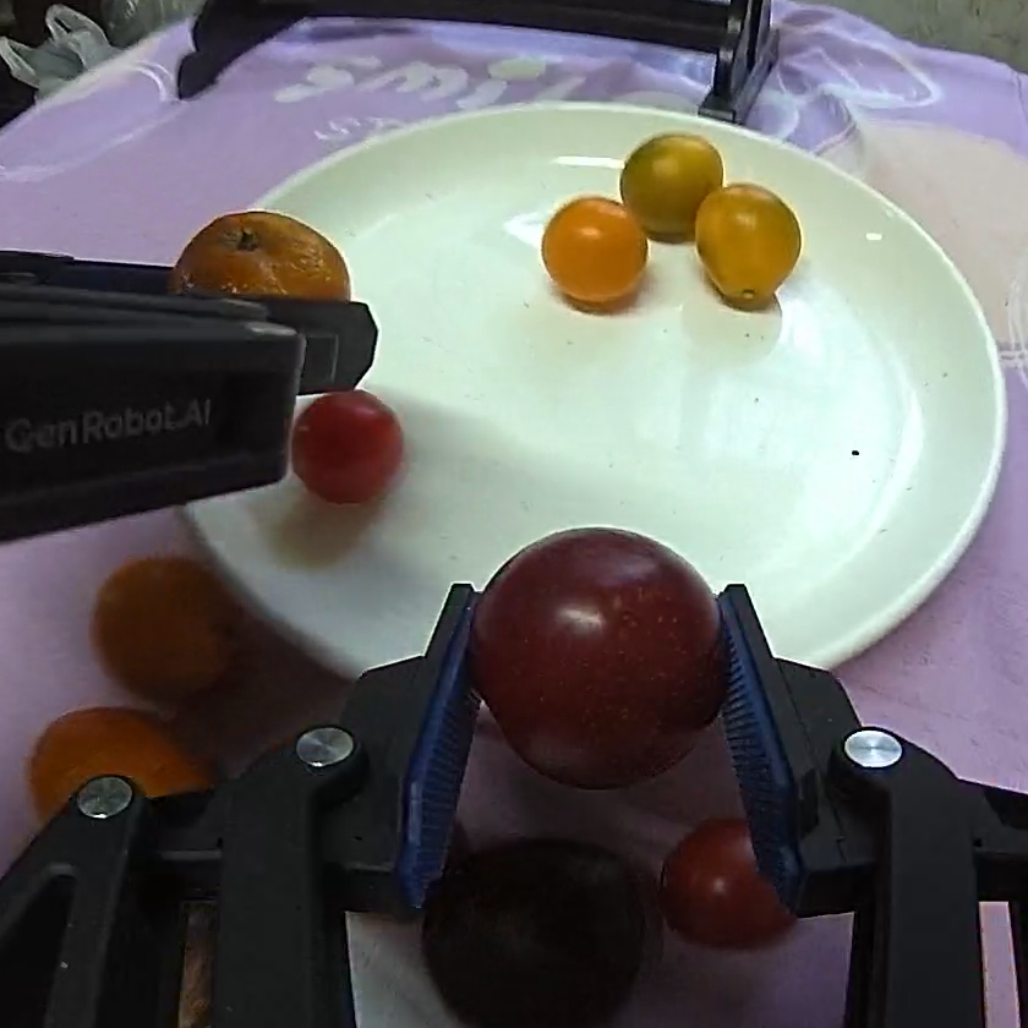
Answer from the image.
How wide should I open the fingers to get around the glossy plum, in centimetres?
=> 3.6 centimetres
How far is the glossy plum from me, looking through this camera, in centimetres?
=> 9.5 centimetres
